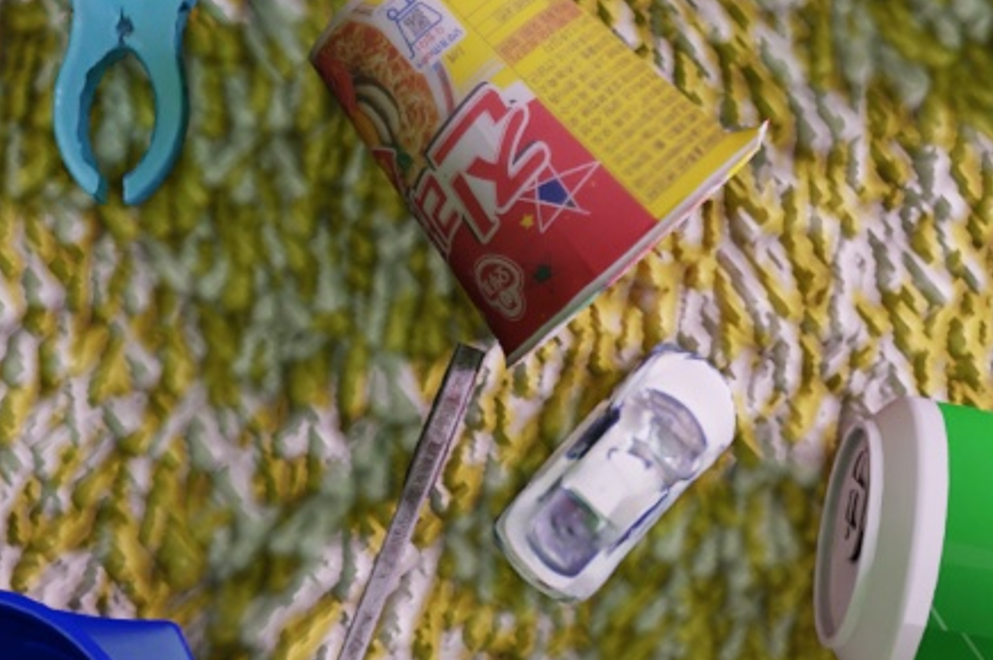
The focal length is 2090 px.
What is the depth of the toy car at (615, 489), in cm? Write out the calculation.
Opposite edges: (714, 369), (522, 579)
True size ≈ 8.9 cm
Size in the image = √((714 − 522)² + (579 − 369)²) = 285 px
Depth = focal length × true size / size in the image = 2090 × 8.9 / 285 = 65.3 cm
